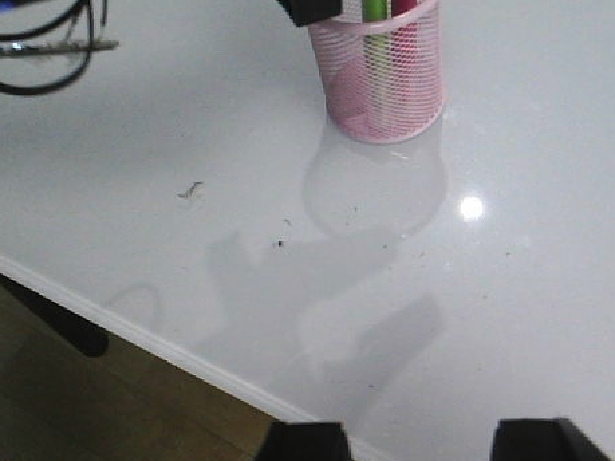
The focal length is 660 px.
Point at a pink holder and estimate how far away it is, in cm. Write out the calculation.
Position in the image: (381, 67)
Edge pixels: (318, 65), (441, 64)
Apparent size = sqrt((441 - 318)**2 + (65 - 64)**2) = 123 px
Physical size ~ 7.5 cm
Distance = focal length * physical size / apparent size = 660 * 7.5 / 123 = 40.2 cm
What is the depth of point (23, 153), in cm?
45.3
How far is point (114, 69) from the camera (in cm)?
48.3
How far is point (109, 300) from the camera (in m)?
0.40
